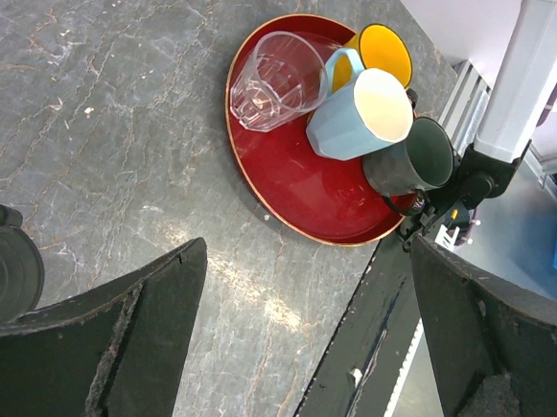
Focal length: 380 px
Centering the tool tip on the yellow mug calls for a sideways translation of 8.9 centimeters right.
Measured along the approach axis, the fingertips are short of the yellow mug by 35.9 centimeters.
